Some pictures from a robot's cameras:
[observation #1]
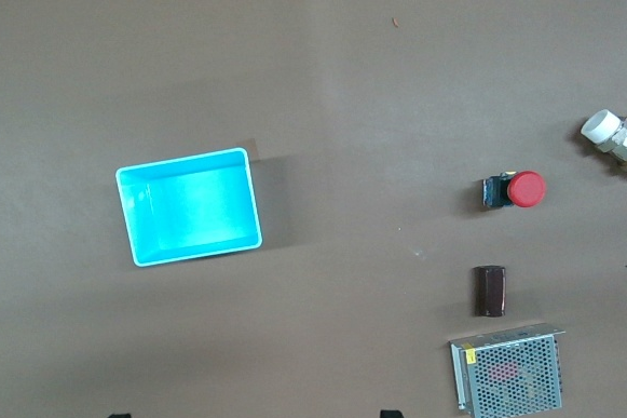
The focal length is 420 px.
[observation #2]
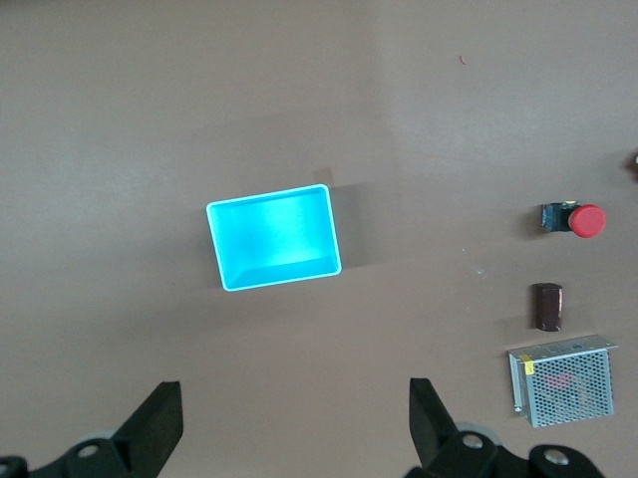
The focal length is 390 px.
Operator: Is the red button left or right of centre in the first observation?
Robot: right
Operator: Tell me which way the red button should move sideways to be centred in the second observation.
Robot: left
